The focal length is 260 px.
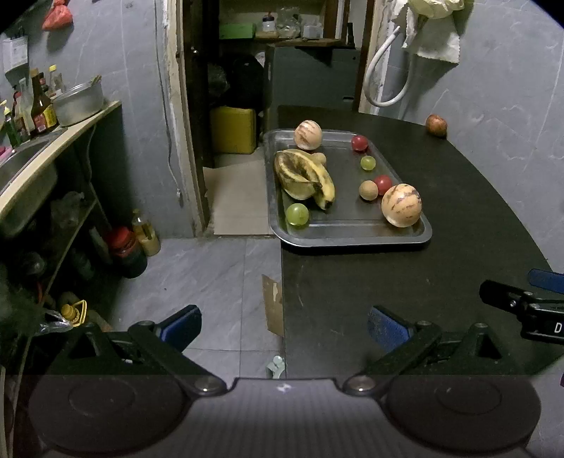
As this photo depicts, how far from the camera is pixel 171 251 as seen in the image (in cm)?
126.2

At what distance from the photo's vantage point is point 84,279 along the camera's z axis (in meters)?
1.034

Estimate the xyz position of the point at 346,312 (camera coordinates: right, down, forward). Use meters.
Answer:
(0.058, 0.064, 0.235)

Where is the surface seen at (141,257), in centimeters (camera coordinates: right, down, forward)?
(-69.3, 6.0, 112.1)

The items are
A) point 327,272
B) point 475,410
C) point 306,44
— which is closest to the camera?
point 475,410

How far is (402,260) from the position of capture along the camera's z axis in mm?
283

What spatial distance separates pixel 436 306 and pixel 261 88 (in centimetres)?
178.4

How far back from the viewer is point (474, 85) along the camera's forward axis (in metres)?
0.444

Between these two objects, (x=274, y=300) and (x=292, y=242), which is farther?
(x=274, y=300)

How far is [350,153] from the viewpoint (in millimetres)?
456

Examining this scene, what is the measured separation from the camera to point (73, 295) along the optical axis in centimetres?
92.7

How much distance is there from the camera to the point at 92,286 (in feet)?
3.489

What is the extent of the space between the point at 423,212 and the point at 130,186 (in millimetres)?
1175

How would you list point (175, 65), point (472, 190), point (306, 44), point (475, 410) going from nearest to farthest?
point (475, 410) < point (472, 190) < point (175, 65) < point (306, 44)

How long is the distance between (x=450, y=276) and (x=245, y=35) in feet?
6.717

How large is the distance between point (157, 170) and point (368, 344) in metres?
1.094

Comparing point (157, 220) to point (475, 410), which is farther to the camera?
point (157, 220)

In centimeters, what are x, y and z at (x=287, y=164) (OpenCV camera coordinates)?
(0.3, -11.0, 34.8)

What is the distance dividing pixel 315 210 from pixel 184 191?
0.948 meters

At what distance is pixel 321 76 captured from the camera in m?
1.103

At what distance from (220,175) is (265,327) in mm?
1117

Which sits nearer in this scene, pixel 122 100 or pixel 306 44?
pixel 122 100

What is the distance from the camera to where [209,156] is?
1.723 metres
